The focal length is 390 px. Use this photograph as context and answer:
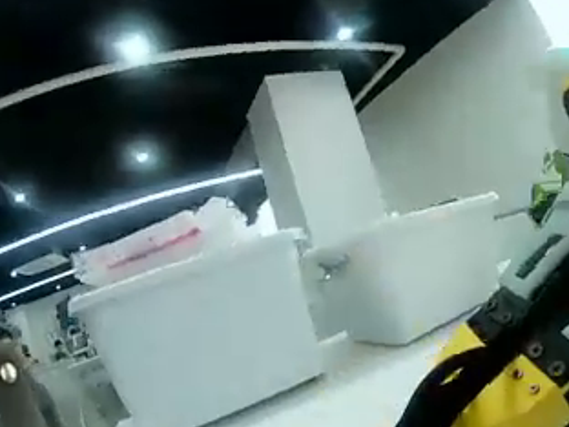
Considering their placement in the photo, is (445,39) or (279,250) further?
(445,39)

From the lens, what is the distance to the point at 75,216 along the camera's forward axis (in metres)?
4.615

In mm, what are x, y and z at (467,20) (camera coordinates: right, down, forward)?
(1556, -1885, 2999)

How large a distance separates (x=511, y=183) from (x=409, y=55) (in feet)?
5.572

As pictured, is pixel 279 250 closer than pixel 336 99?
Yes

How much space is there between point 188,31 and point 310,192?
5.330 feet

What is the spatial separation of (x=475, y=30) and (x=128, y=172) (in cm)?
402.5

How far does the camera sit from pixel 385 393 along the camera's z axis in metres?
0.477

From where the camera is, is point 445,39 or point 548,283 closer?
point 548,283

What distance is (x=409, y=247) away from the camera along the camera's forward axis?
675 millimetres

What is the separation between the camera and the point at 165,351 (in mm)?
586

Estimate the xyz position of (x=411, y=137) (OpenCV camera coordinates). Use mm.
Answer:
(1386, -883, 4132)

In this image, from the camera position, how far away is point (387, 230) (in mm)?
679

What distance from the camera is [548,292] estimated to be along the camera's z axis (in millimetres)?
125

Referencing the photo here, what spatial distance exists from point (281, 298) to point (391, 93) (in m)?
4.224

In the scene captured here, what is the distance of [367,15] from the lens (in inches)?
115.68

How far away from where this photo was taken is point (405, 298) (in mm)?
668

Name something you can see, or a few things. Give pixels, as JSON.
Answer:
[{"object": "black data cable", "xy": [418, 422]}]
